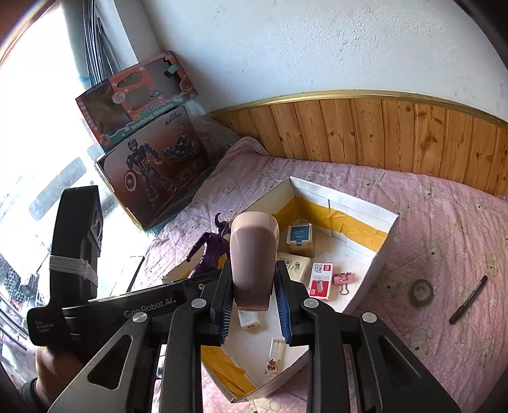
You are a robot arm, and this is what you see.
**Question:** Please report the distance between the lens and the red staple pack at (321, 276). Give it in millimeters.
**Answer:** Its depth is about 306 millimeters.

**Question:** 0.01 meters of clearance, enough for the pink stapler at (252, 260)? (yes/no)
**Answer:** No

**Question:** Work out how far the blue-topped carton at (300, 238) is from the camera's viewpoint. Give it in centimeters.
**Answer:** Roughly 34.2 centimeters from the viewpoint.

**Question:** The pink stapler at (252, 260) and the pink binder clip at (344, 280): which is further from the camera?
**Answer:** That's the pink binder clip.

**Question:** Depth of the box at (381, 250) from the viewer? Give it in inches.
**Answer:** About 7.7 inches.

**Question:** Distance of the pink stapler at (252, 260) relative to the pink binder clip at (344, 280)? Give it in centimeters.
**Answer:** About 26.8 centimeters, straight-line.

